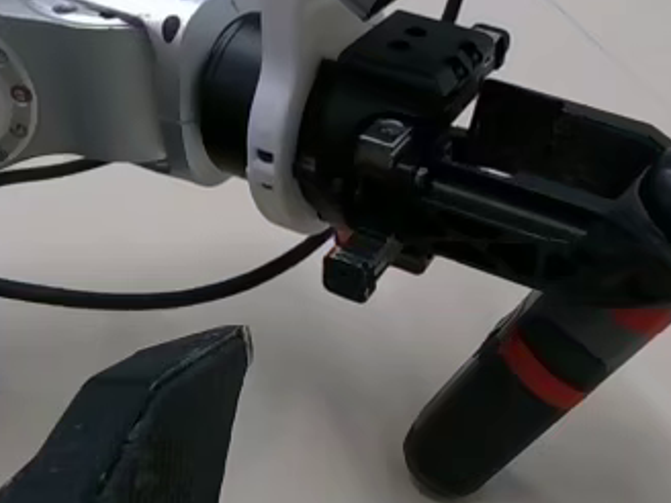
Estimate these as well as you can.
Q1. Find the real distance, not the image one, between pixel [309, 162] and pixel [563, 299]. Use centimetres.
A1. 7 cm

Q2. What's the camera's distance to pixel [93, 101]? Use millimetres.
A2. 237 mm

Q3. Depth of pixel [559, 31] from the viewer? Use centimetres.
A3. 55 cm

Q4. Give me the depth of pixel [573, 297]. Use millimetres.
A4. 195 mm

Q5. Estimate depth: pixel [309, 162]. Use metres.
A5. 0.22 m

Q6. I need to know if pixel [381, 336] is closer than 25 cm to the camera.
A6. No

